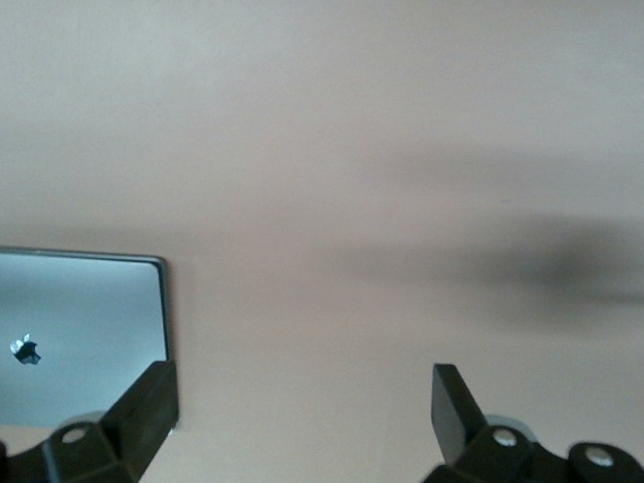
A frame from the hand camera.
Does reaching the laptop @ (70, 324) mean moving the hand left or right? left
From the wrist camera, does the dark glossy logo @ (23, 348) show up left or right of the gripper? left
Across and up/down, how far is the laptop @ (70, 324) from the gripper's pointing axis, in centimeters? left 26.4 centimeters; down 8.7 centimeters
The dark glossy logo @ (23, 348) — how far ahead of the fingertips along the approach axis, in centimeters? 28.6 centimeters
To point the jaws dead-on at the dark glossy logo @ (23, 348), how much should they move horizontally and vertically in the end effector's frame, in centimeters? left 32.0 centimeters; down 11.6 centimeters
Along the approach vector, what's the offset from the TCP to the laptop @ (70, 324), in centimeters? 27.9 centimeters
